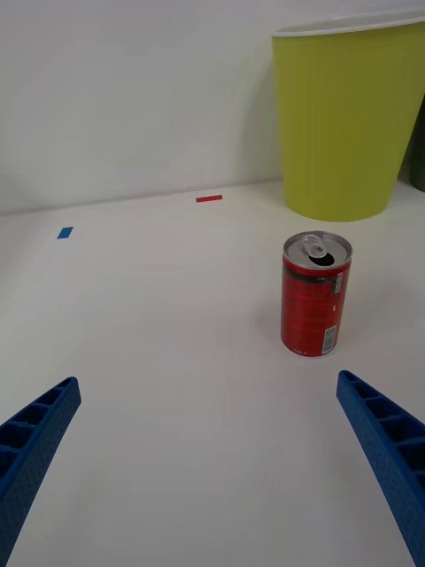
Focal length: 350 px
- the can longest visible dimension: 4.3 in
- width of the can in scene: 1.9 in
